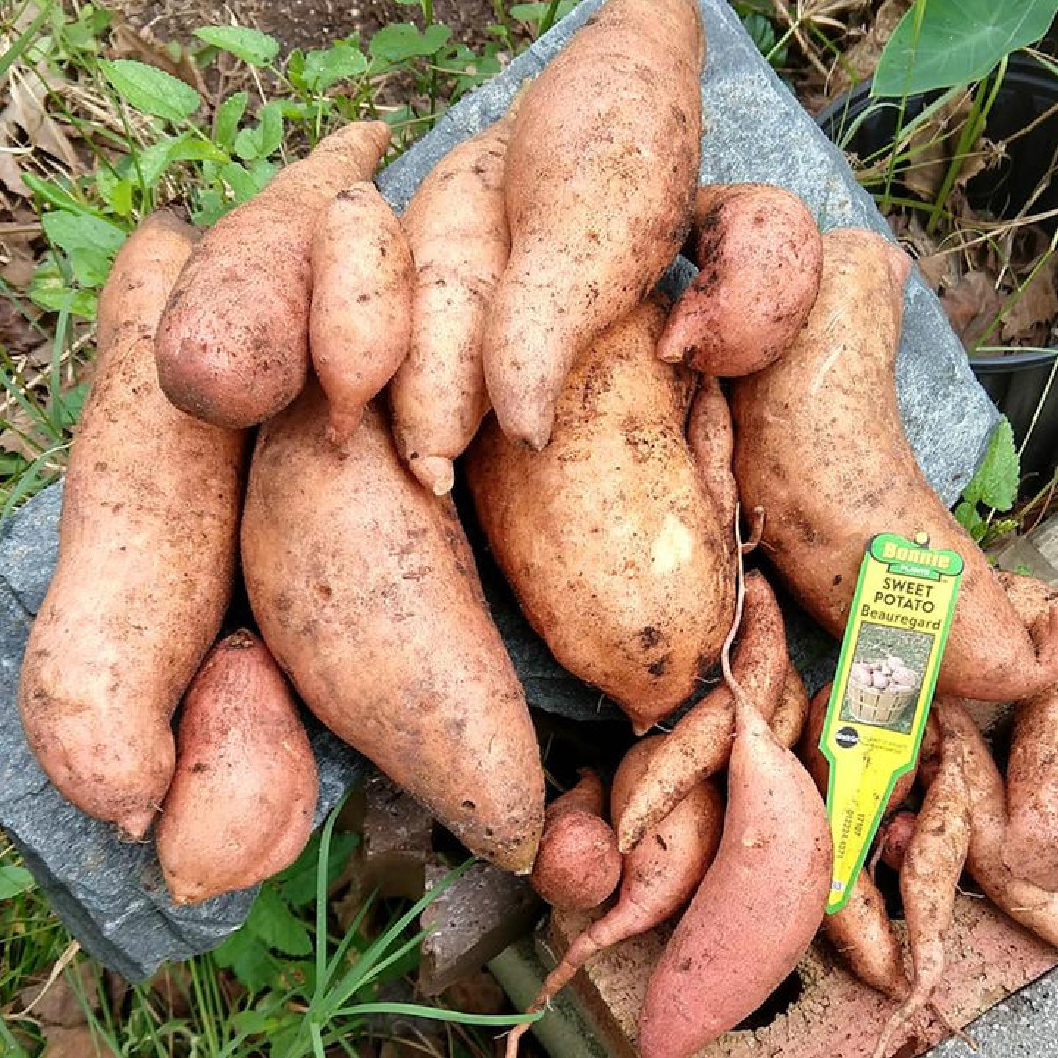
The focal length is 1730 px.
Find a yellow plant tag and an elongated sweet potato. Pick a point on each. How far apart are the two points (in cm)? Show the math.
Yellow plant tag: at (882, 689), depth ≈ 66.3 cm
Elongated sweet potato: at (130, 560), depth ≈ 62.2 cm
Gap in the image plane ≈ 28.3 cm
Depth gap = 66.3 - 62.2 = 4.1 cm
Straight-line distance = sqrt(gap in the image plane^2 + depth gap^2) = sqrt(28.3^2 + 4.1^2) = 28.6 cm
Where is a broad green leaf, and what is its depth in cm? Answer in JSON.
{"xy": [150, 88], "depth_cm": 79.4}
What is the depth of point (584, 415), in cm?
64.9
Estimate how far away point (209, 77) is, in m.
1.049
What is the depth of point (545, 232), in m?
0.633
